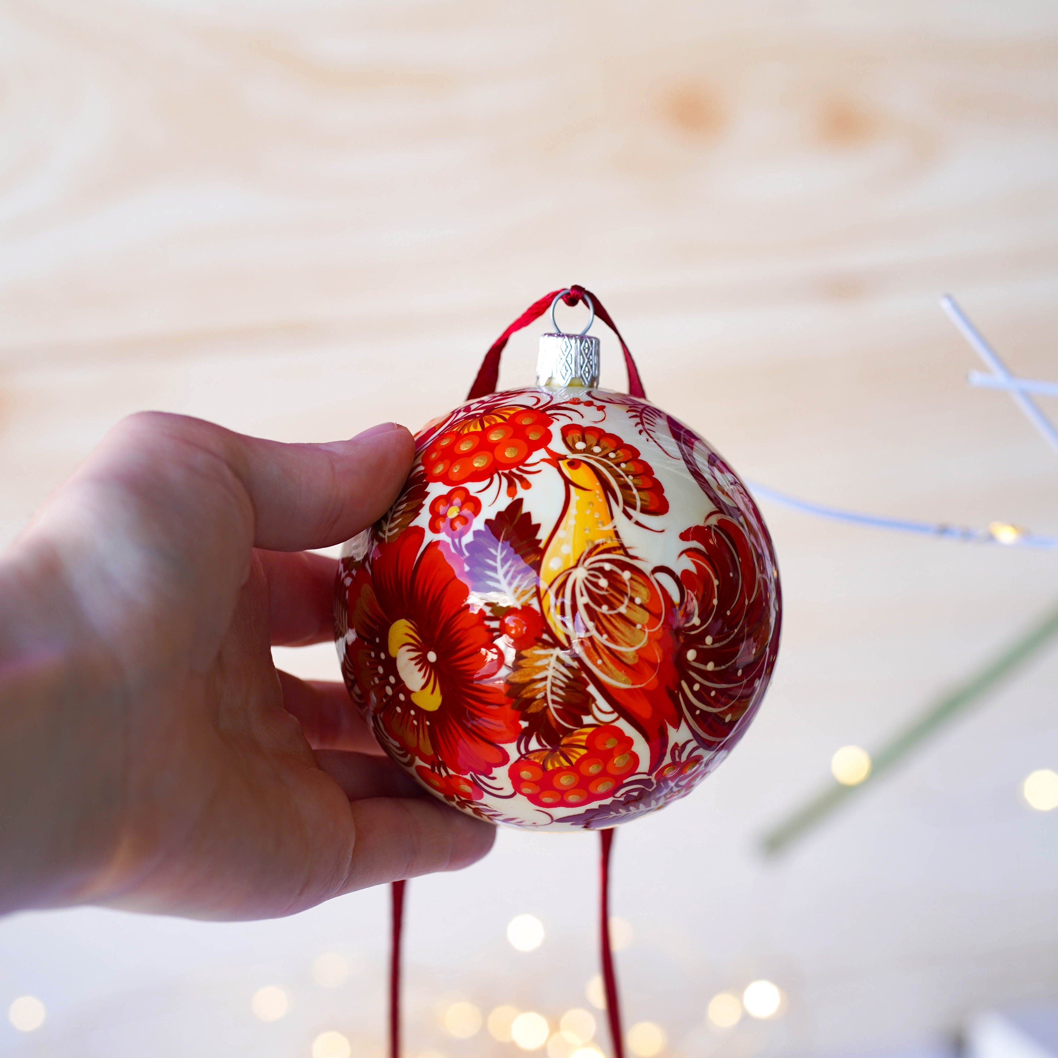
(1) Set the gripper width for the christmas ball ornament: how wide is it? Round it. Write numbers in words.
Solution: eight centimetres
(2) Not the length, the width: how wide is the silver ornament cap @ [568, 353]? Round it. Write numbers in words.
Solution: one centimetre
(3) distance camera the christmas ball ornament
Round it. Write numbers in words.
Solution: twenty-seven centimetres
